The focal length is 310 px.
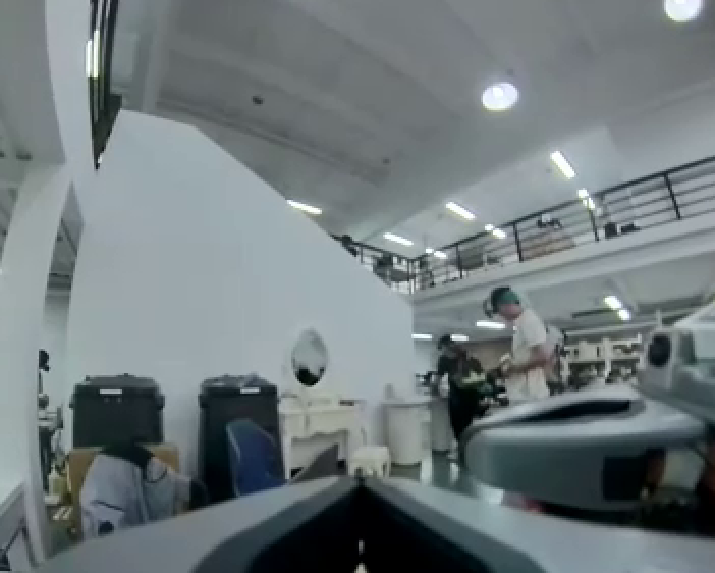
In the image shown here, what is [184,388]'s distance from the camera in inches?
88.37

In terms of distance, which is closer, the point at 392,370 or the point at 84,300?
the point at 84,300

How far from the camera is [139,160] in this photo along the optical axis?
8.101 ft

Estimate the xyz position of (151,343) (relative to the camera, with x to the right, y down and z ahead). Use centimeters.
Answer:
(-168.8, 43.5, 218.5)

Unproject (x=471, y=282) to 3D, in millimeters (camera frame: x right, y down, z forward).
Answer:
(1961, -94, 5106)

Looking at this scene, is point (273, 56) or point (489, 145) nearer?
point (273, 56)

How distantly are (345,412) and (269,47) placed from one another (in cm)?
525.6

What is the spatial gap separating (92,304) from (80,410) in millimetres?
1022

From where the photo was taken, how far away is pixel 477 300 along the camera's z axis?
519.8 centimetres

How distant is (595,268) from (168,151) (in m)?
5.234

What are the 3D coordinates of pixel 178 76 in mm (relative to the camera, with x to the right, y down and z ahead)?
(-2963, -3626, 4256)

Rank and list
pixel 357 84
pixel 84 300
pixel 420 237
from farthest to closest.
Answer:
pixel 420 237 > pixel 357 84 > pixel 84 300

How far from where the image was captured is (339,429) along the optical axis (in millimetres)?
2738

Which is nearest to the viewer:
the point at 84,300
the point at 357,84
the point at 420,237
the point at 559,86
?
the point at 84,300

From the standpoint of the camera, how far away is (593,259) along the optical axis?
11.685ft

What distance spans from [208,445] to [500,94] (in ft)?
17.241

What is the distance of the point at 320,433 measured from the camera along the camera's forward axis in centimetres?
260.4

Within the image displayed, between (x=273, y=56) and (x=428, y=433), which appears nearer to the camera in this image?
(x=428, y=433)

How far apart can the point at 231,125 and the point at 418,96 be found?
3520 mm

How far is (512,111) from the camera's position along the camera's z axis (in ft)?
14.987

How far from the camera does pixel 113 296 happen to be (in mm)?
2082

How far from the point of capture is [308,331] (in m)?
3.203

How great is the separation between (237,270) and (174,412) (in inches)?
56.19
